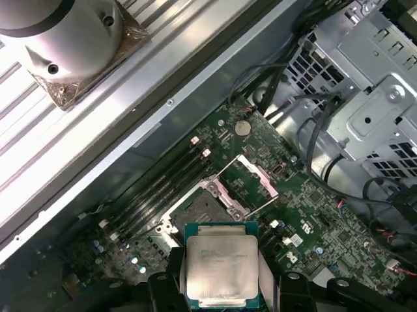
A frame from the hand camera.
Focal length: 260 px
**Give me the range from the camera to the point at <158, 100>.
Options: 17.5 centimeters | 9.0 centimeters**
17.5 centimeters

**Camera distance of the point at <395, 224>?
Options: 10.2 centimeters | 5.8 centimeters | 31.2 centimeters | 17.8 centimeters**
31.2 centimeters

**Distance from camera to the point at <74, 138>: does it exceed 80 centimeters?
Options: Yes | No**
No

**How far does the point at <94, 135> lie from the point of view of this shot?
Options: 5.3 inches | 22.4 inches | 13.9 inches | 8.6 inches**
13.9 inches

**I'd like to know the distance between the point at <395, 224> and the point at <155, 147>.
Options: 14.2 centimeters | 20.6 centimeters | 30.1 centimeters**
30.1 centimeters

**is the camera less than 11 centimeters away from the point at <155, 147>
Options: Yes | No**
No

